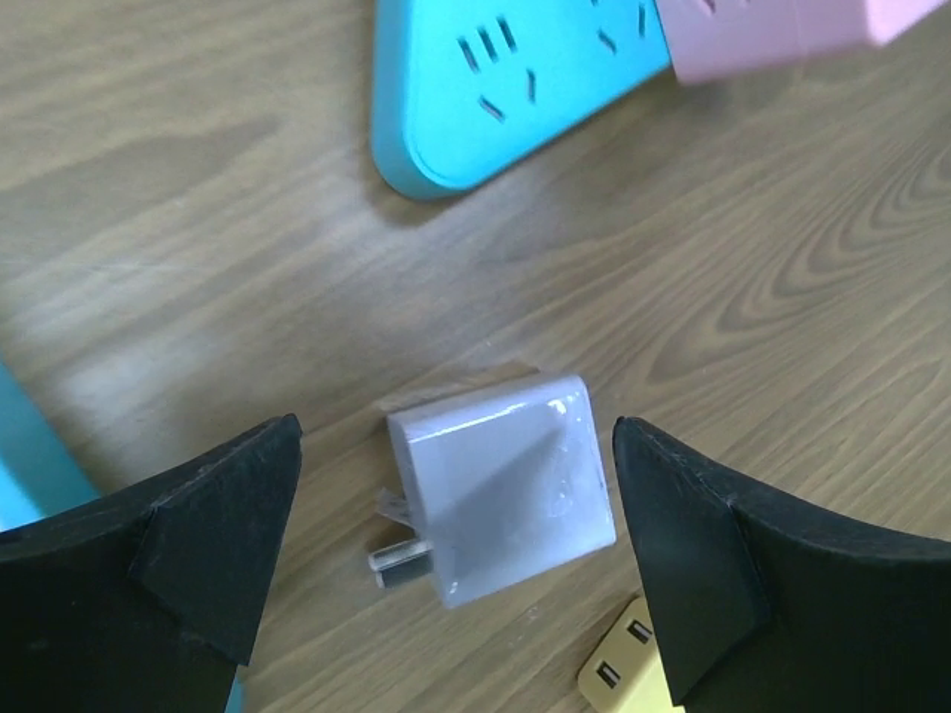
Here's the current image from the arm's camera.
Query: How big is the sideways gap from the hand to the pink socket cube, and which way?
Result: 7.1 centimeters to the right.
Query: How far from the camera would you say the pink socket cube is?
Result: 15.5 centimeters.
